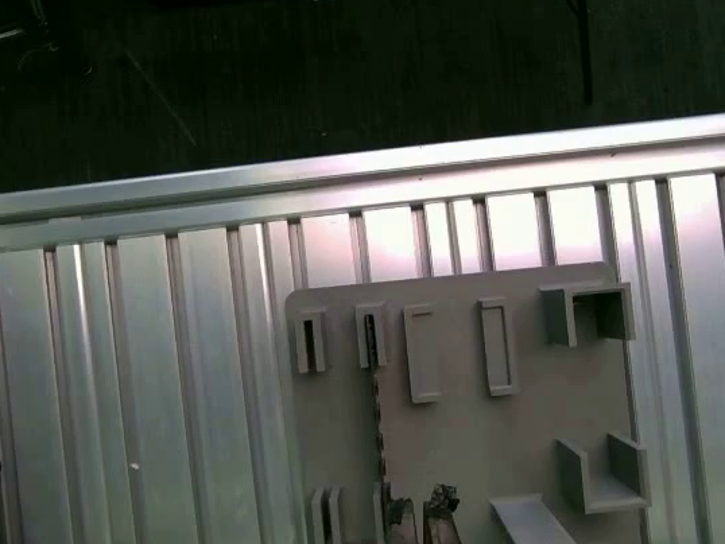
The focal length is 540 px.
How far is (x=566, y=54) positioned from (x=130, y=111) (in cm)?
93.9

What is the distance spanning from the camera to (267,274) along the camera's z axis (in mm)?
344

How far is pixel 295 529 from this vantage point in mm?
331

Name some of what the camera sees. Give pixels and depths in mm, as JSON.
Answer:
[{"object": "grey fixture plate", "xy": [518, 436], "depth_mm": 326}]

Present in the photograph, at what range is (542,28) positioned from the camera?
1.153m

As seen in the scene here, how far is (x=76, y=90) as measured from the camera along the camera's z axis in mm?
1163

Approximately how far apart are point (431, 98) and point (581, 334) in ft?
2.979

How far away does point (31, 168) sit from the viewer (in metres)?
1.156

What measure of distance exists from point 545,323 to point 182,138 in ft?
3.298

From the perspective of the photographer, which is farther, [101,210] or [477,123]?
[477,123]

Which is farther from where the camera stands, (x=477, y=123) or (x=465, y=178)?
(x=477, y=123)

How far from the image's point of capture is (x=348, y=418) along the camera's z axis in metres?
0.330

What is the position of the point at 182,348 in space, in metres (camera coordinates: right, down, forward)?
(-0.114, 0.049, 0.341)

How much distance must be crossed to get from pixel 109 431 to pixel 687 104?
4.155 feet

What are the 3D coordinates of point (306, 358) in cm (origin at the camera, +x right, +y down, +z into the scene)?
(-3.2, 5.1, 31.0)

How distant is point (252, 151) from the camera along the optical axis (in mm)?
1140

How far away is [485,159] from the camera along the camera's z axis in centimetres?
34.3

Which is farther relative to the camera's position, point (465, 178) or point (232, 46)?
point (232, 46)
